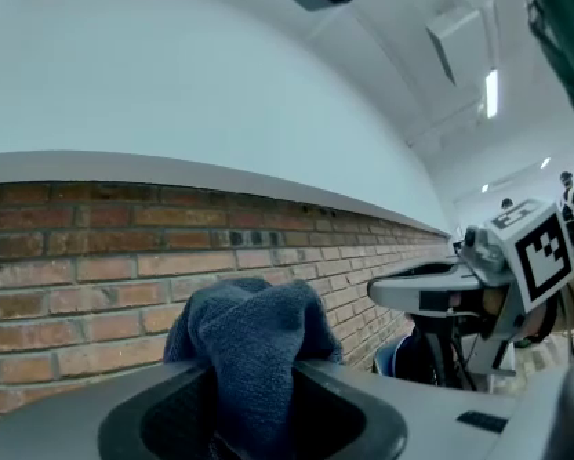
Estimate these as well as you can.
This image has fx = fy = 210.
- When you look at this photo, can you tell me which of the two, the point at (192, 78) or the point at (283, 307), is positioned farther away from the camera that took it?
- the point at (192, 78)
- For this image, determine the depth of the point at (137, 113).
- ~30.5 cm
- Find the real distance, not the image one, between the point at (192, 78) and the point at (137, 113).
- ~21.5 cm
- Ranking the point at (269, 212) and the point at (271, 183) by distance from the camera, which comes out farther?
- the point at (269, 212)
- Looking at this photo, what's the depth of the point at (238, 138)?
- ~45.8 cm
- If I'm looking through this camera, how far away is the point at (98, 160)?
- ~26.0 cm
